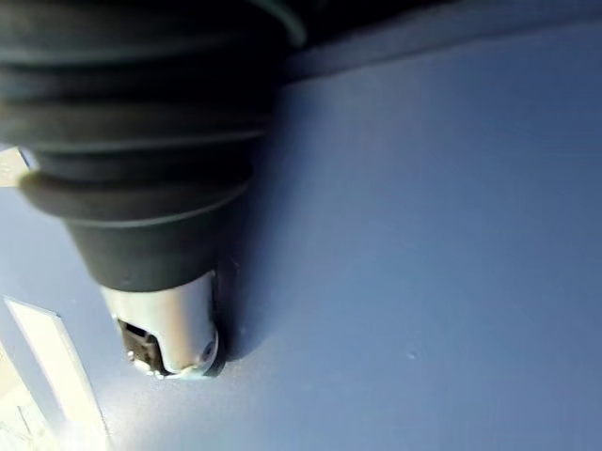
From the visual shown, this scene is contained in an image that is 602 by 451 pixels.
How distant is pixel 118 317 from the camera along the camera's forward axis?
127 millimetres

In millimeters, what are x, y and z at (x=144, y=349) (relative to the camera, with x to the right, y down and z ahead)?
(-68, 52, 130)

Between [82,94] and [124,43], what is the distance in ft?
0.059

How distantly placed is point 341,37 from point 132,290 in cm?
12.2

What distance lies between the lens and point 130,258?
0.338ft

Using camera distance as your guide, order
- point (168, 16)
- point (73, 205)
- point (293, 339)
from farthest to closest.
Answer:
point (293, 339) → point (73, 205) → point (168, 16)

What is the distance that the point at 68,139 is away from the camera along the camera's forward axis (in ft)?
0.262

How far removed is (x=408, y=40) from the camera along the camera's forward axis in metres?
0.097

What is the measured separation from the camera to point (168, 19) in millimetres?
69

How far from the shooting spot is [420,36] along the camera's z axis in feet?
0.315

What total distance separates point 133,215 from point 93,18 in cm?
5.1

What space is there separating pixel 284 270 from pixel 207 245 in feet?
0.116

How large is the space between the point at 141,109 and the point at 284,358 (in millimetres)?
126

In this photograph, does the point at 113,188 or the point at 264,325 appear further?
the point at 264,325

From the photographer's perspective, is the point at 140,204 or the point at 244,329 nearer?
the point at 140,204

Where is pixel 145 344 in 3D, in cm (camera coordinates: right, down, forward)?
(-6.7, 4.9, 12.9)

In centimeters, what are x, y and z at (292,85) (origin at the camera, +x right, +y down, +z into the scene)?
(0.0, -5.2, 9.7)

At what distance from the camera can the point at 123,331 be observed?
0.130 m

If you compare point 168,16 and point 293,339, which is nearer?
point 168,16

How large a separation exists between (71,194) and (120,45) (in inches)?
1.87

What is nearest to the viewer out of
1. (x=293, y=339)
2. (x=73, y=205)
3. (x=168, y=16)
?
(x=168, y=16)

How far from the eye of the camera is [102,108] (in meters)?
0.075

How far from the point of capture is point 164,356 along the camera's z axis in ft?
0.430
